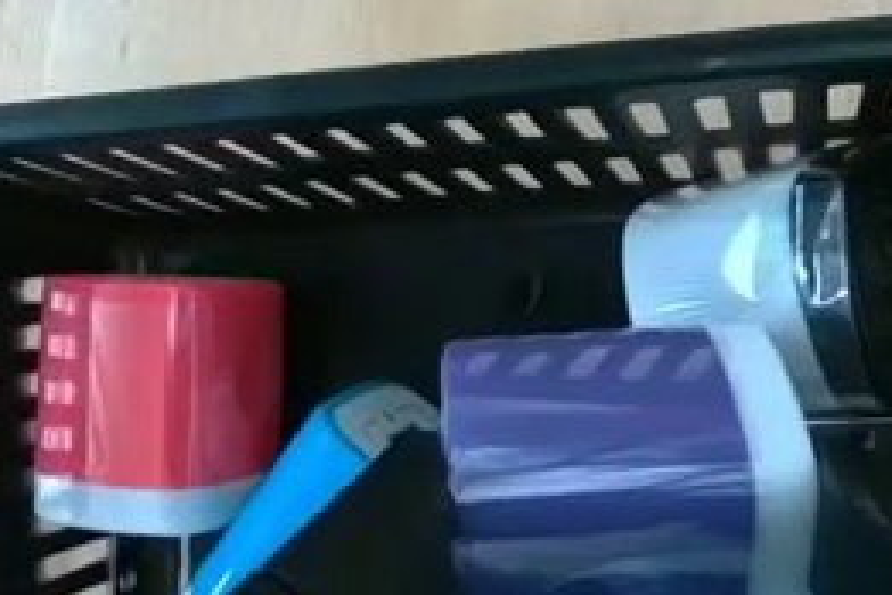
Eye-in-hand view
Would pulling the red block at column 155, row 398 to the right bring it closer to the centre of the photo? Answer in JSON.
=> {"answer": "yes"}
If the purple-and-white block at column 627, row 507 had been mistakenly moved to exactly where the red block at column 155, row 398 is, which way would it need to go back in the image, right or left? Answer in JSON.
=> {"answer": "right"}
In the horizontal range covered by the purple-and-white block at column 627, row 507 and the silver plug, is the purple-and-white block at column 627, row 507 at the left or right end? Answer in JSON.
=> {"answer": "left"}
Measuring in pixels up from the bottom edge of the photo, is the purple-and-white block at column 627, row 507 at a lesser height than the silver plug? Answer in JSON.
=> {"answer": "yes"}
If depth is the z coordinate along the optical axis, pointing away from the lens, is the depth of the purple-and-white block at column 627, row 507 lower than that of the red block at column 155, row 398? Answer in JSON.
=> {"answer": "yes"}
